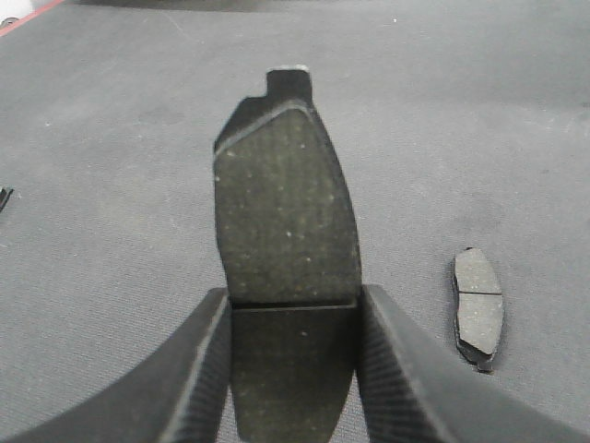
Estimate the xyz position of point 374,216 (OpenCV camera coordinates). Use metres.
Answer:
(0.081, 0.010, 0.459)

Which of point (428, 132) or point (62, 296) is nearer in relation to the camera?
point (62, 296)

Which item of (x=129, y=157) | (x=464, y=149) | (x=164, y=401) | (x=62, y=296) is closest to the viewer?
(x=164, y=401)

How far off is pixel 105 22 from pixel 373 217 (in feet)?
2.575

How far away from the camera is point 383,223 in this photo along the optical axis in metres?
0.451

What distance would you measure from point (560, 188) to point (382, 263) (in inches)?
8.05

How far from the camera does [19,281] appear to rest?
44.8 cm

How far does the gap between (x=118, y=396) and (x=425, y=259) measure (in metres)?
0.369

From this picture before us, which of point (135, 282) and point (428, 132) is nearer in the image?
point (135, 282)

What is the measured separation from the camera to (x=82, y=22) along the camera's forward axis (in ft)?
3.160

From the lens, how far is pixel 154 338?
1.265 feet

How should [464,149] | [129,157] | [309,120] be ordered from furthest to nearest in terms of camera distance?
[129,157] → [464,149] → [309,120]

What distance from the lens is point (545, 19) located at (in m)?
0.747

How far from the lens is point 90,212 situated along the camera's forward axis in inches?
20.06

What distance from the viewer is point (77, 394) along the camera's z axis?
1.173 ft

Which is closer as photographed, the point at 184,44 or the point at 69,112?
the point at 69,112

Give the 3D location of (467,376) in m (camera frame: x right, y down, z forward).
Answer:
(0.031, 0.030, 0.081)

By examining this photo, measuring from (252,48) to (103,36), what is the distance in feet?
1.066

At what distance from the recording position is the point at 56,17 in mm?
1004

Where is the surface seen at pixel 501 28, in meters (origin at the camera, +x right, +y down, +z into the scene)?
(0.335, -0.289, 0.741)

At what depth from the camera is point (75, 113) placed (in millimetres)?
680

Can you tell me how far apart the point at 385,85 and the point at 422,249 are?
1.017 feet

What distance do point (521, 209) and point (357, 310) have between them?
0.386 metres
